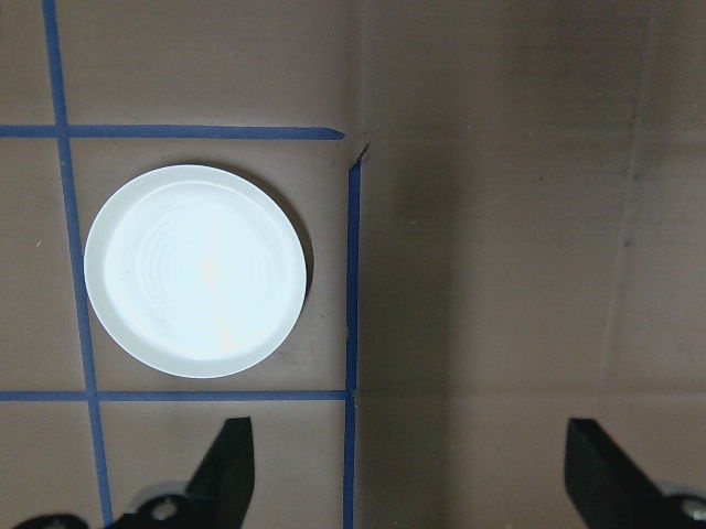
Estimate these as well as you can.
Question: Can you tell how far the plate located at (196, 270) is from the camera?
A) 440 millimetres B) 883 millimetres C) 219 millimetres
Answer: A) 440 millimetres

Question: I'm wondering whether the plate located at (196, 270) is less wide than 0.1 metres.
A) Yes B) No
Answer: B) No

